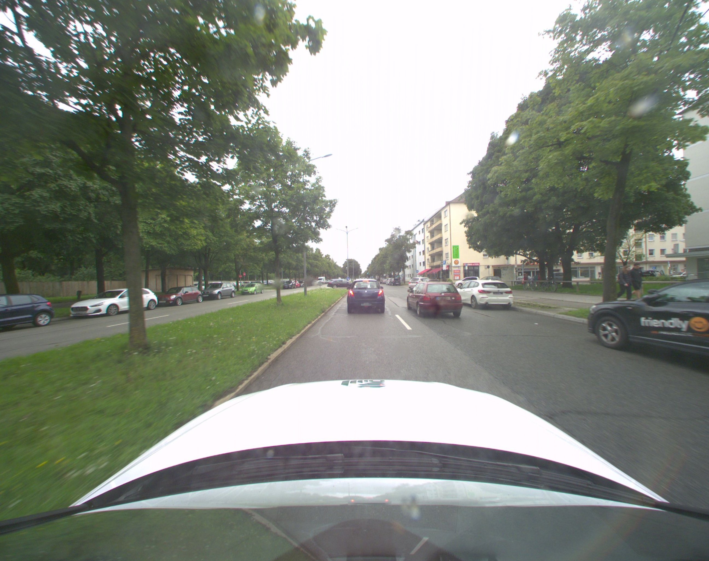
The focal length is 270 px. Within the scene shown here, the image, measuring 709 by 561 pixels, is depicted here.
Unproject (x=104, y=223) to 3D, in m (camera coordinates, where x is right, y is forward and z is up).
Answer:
(-16.53, 17.20, 3.52)

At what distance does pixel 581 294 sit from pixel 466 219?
13800 mm

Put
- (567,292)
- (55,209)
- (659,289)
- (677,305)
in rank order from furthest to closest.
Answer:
(567,292), (55,209), (659,289), (677,305)

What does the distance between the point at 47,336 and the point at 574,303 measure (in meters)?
21.0

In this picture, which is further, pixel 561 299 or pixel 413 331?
pixel 561 299

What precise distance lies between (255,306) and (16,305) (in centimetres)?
891

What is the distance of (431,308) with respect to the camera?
9.44 meters

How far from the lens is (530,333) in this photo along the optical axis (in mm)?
7282

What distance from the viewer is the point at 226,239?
27.7 meters

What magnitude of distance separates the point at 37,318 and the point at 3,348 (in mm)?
5871

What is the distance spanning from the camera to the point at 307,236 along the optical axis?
11.7 meters

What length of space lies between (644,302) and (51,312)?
20.2 metres

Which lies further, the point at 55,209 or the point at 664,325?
the point at 55,209

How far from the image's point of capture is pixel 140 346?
189 inches

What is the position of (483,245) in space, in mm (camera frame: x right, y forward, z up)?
(12498, 26769, 3349)

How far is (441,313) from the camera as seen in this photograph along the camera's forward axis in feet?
31.2

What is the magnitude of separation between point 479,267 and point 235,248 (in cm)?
4072

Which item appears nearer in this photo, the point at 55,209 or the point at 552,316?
the point at 552,316

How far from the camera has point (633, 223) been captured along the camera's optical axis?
66.6ft

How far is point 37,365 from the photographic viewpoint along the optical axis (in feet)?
13.8

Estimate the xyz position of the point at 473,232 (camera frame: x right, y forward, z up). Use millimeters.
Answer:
(11501, 26842, 4676)

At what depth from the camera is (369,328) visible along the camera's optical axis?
7990 millimetres

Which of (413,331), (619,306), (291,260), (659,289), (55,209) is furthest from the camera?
(291,260)
